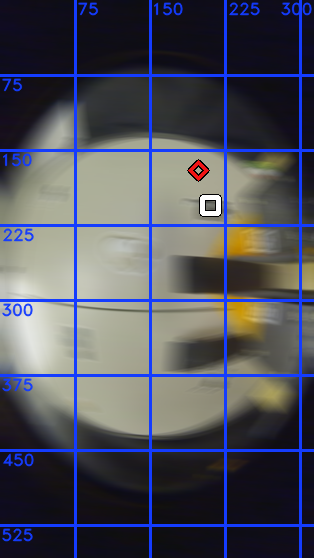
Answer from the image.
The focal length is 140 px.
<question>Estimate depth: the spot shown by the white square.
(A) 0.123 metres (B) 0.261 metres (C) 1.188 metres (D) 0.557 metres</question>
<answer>A</answer>
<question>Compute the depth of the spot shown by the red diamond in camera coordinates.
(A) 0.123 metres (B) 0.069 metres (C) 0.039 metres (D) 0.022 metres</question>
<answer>A</answer>
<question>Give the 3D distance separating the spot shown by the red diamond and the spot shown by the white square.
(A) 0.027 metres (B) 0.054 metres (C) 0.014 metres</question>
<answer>B</answer>
